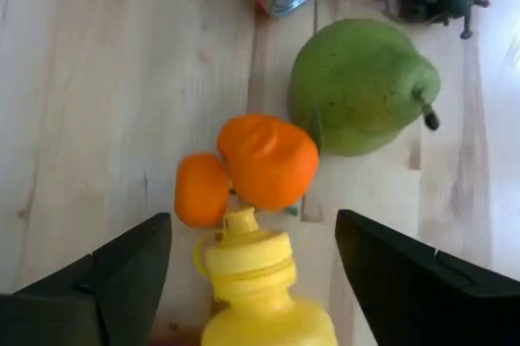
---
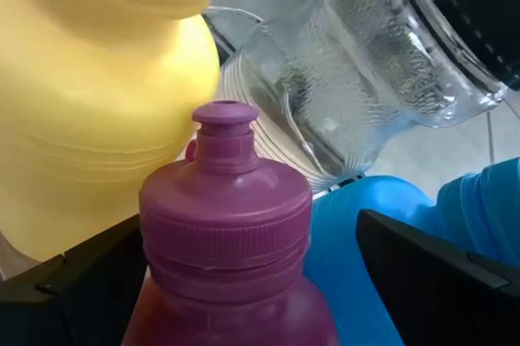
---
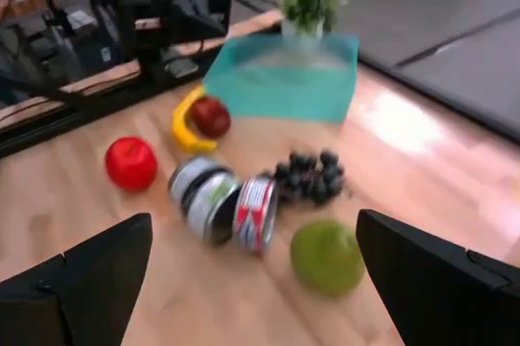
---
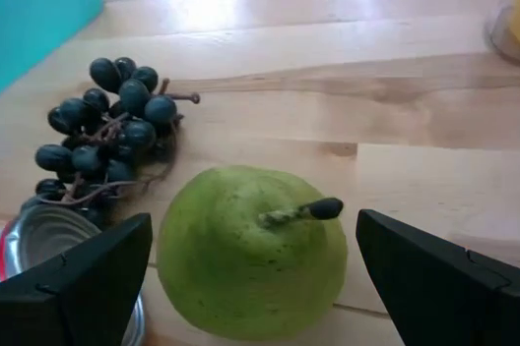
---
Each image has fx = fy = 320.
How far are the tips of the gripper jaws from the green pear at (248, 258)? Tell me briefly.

Estimated at 19mm.

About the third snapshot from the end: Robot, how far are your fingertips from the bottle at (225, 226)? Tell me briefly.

I estimate 40mm.

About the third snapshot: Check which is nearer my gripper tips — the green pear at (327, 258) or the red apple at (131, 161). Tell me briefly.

I'd say the green pear.

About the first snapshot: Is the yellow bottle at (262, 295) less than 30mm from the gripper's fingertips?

No.

